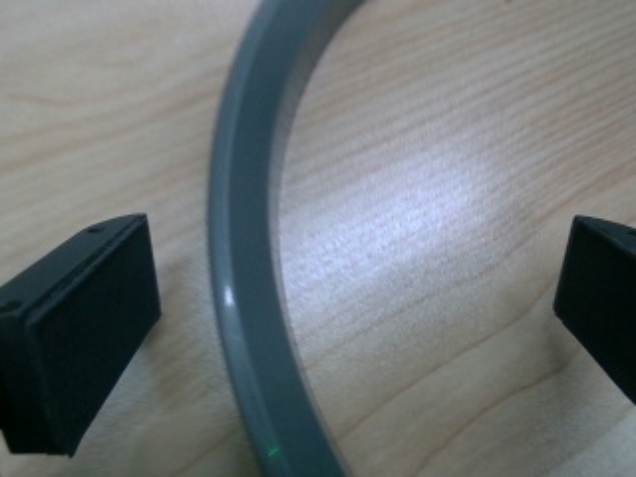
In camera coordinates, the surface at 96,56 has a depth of 12.6 centimetres.
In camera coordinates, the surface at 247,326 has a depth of 7.6 centimetres.
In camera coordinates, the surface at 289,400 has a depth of 7.5 centimetres.
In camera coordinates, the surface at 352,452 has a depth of 9.3 centimetres.
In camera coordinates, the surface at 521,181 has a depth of 11.5 centimetres.
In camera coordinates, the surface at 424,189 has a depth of 11.3 centimetres.
